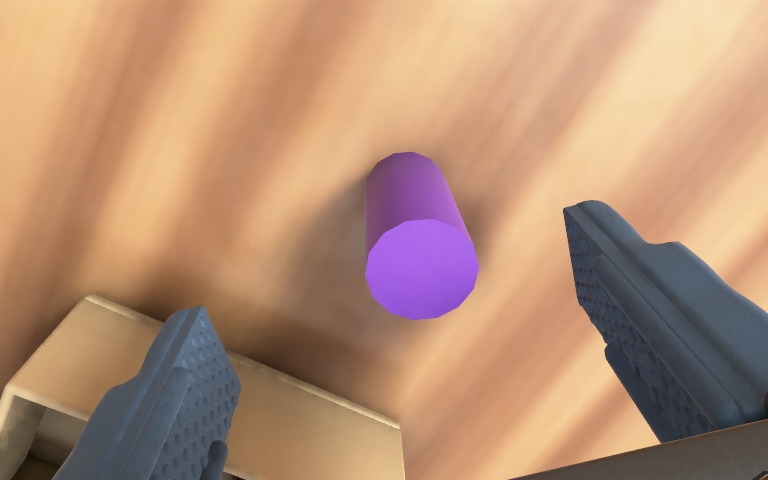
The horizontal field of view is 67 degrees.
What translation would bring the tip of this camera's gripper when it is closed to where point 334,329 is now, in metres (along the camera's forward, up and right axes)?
(0.049, -0.015, -0.020)

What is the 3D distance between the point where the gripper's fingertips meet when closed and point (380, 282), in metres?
0.022

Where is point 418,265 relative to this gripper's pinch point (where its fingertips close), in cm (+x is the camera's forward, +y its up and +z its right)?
(-2.2, 1.1, 0.6)

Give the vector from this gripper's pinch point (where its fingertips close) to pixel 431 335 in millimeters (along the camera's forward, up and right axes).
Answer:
(51, -17, 15)

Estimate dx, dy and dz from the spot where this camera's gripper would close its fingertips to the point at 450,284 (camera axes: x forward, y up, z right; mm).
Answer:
(-20, 6, 13)

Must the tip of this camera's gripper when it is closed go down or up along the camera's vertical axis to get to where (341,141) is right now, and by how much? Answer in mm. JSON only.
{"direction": "up", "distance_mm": 46}

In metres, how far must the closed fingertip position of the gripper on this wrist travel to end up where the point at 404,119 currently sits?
0.056

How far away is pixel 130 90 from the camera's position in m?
0.166

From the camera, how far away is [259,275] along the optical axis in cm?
19.2

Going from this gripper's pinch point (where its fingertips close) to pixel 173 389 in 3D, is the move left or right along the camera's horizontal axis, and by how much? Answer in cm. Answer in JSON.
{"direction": "left", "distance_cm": 4.6}

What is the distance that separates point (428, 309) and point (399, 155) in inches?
2.24

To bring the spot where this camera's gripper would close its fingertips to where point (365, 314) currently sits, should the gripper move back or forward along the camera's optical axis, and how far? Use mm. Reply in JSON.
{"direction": "forward", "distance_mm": 47}

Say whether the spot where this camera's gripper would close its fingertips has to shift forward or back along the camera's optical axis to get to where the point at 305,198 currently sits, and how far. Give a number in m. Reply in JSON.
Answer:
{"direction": "forward", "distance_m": 0.029}

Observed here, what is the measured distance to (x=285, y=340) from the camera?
0.665 feet

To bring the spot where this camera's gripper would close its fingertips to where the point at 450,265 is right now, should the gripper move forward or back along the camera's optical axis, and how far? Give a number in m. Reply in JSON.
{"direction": "back", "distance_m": 0.022}

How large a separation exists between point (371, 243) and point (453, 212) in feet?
0.073

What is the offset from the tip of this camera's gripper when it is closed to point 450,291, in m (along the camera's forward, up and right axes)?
(-0.019, 0.004, 0.013)

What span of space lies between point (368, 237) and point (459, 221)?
2.2 cm

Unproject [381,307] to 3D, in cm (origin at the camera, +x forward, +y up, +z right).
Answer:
(19.9, -2.3, -0.1)

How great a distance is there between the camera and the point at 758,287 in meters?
0.201
